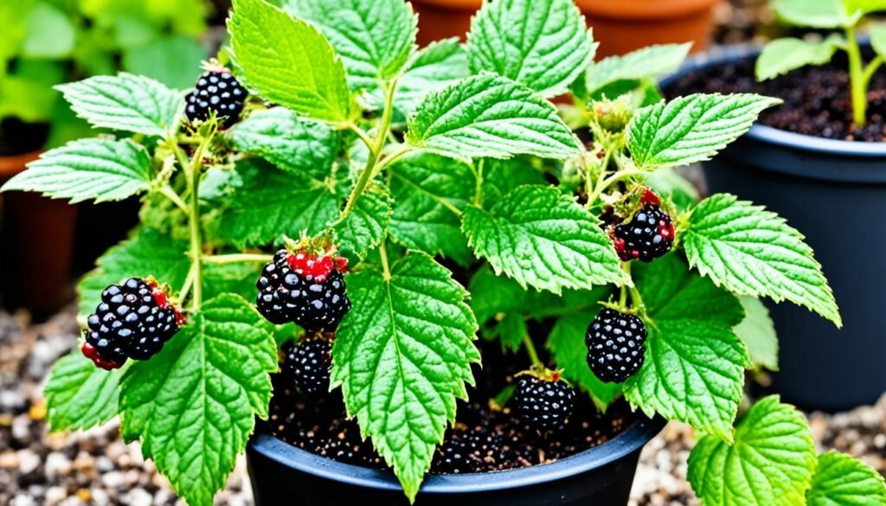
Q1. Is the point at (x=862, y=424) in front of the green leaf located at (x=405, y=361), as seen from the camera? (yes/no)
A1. No.

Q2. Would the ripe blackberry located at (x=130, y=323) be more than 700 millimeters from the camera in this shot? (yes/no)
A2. No.

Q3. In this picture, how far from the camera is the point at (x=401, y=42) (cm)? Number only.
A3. 47.7

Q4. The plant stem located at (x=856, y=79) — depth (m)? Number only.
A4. 0.606

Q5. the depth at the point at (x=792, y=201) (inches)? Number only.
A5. 23.6

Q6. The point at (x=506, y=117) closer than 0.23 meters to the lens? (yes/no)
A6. No.

